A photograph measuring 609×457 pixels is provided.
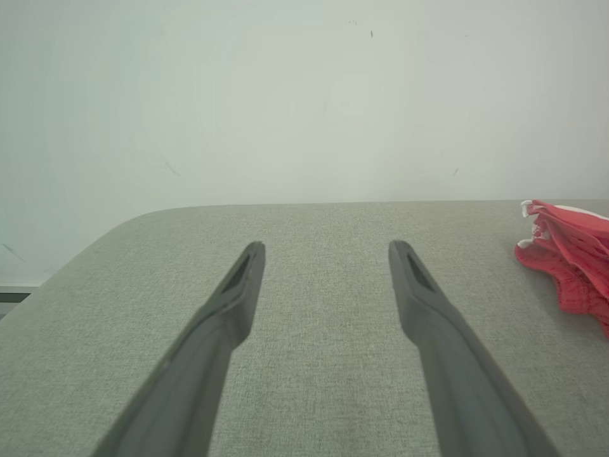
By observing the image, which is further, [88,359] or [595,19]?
[595,19]

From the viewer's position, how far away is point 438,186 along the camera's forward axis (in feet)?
2.147

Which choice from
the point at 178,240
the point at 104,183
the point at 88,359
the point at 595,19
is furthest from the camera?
the point at 104,183

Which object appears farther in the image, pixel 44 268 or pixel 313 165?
pixel 44 268

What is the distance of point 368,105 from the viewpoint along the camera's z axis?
594 millimetres

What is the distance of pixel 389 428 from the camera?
0.183m

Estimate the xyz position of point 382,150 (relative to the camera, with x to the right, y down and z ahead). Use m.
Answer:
(0.160, -0.161, 0.628)

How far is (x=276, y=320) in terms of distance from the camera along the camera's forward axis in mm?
262

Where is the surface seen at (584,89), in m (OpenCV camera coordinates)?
(0.542, -0.272, 0.552)

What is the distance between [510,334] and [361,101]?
0.492m

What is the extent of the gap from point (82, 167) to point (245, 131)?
1.200ft

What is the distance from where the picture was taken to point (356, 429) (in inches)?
7.27

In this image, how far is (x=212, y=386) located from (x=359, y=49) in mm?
615

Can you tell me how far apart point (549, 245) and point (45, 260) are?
40.10 inches

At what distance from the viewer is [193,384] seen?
0.063m

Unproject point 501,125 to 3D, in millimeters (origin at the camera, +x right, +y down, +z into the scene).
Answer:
(394, -207, 594)

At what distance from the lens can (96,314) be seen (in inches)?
11.57

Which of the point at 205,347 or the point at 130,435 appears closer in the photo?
the point at 130,435

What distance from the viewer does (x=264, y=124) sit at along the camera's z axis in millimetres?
618

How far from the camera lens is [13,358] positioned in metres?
0.258

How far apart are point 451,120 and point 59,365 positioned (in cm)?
68.3

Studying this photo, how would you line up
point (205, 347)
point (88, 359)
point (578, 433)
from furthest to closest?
1. point (88, 359)
2. point (578, 433)
3. point (205, 347)

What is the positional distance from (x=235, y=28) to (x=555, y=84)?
1.984ft
